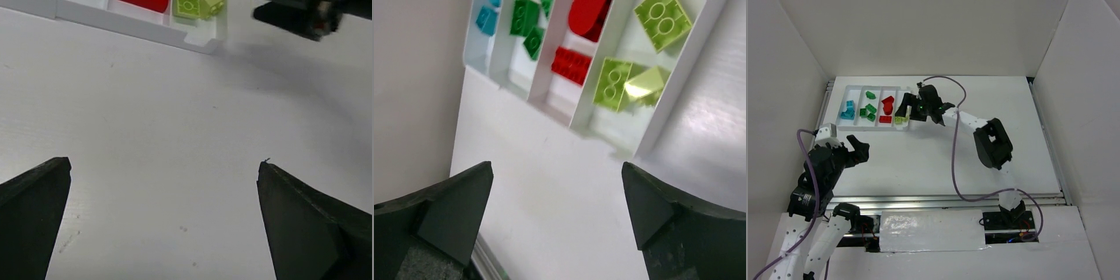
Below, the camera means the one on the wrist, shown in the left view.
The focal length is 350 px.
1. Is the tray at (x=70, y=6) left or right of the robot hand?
left
